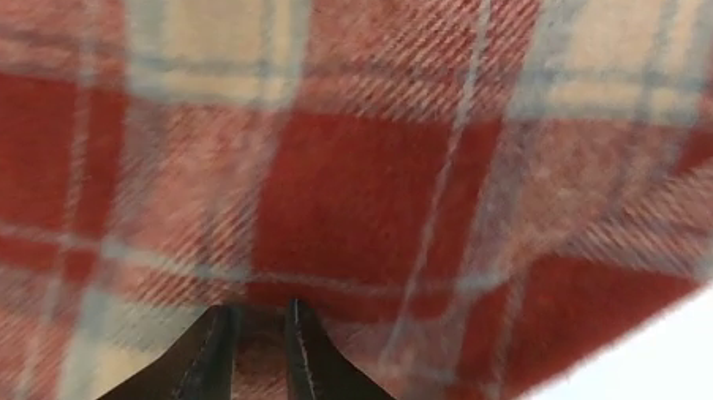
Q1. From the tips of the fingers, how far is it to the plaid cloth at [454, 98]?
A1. About 6.7 centimeters straight-line.

